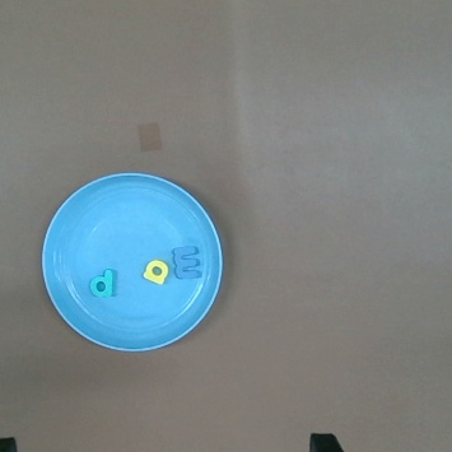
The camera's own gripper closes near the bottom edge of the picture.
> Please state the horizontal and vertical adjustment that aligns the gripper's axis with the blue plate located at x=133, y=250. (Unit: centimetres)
About 6.4 cm left and 3.7 cm up.
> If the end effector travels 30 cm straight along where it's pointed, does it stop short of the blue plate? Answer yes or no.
Yes
